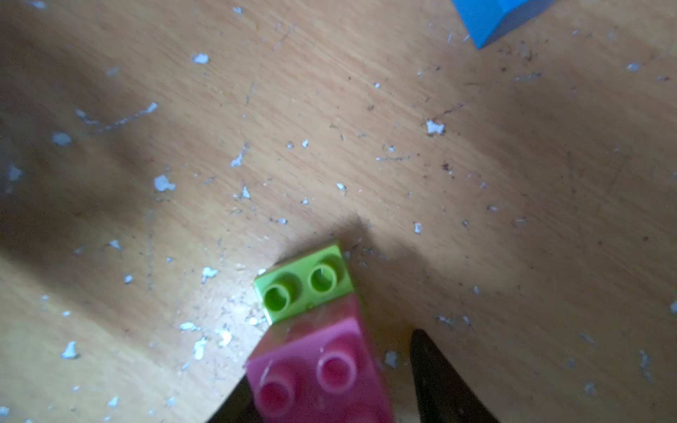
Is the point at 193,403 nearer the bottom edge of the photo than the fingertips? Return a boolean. true
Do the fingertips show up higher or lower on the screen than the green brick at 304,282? lower
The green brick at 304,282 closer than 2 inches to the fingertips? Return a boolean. true
